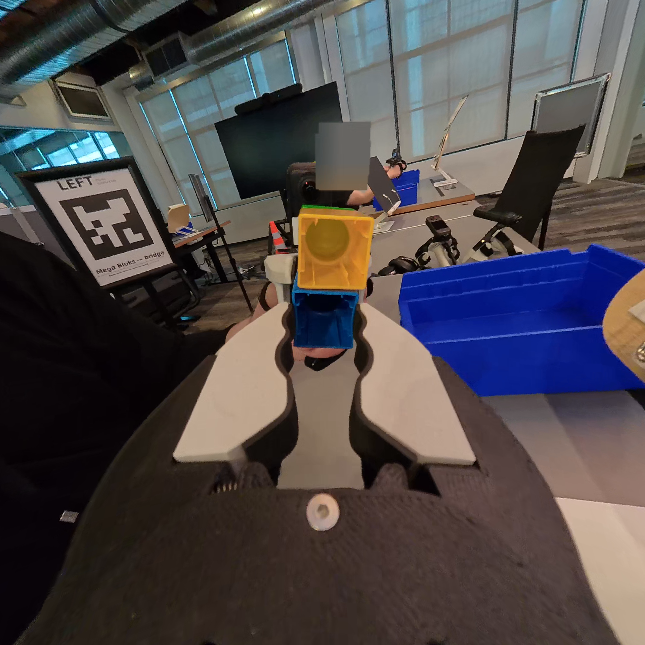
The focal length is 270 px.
Let me know the depth of the black-and-white marker @ (104, 223).
=> 727 mm
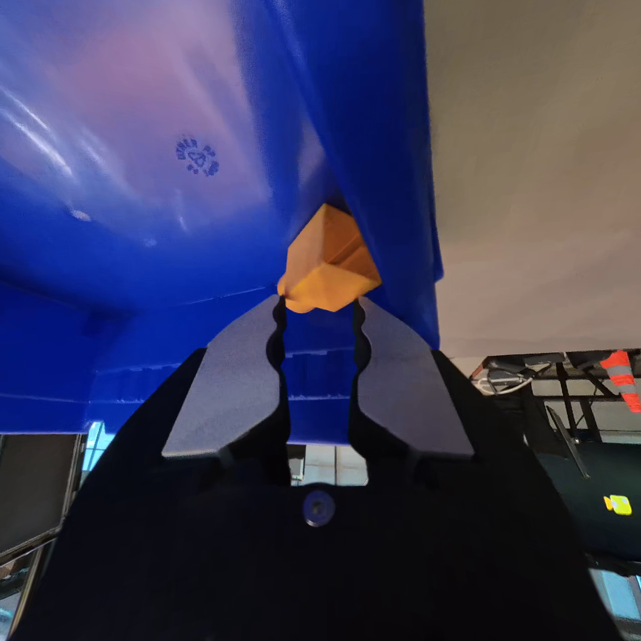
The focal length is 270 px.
Let me know the depth of the big blue bin @ (156, 208).
=> 123 mm
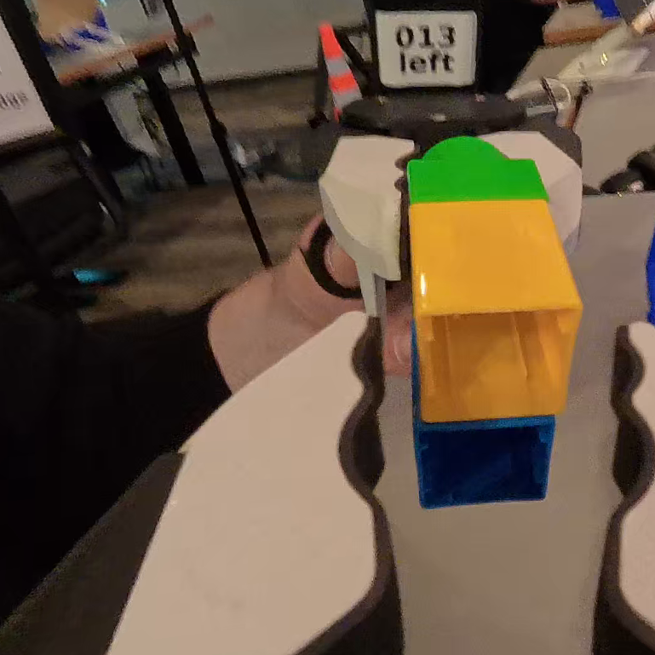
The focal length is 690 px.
Let me know the depth of the blue block @ (481, 468).
=> 155 mm
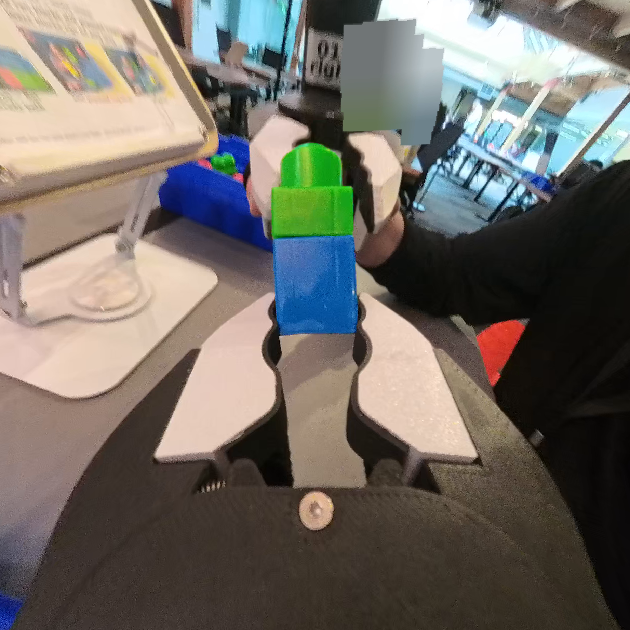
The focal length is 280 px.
Let me know the depth of pixel (305, 421).
=> 282 mm
